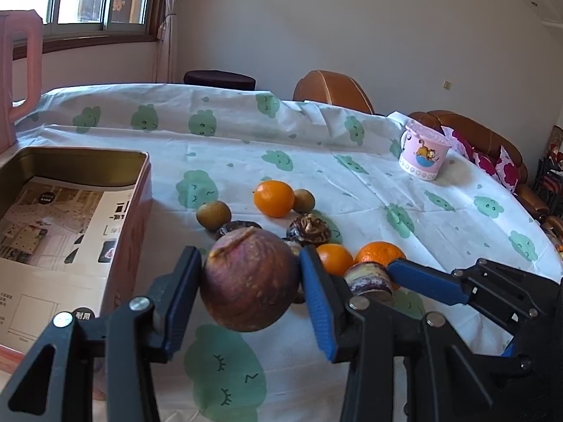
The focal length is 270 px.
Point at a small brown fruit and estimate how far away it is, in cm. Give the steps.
Location: (212, 214)
Opposite edges: (200, 223), (226, 205)
Span in the image = √((226 - 200)² + (223 - 205)²) = 32 px
True span ≈ 2.7 cm
Depth = focal length × true span / span in the image = 270 × 2.7 / 32 = 22.8 cm
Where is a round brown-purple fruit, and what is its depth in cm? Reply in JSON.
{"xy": [251, 275], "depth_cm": 10.0}
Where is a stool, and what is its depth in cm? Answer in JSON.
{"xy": [214, 79], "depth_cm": 193.2}
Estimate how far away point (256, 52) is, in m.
2.29
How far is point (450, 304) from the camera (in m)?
0.12
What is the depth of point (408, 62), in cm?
213.8
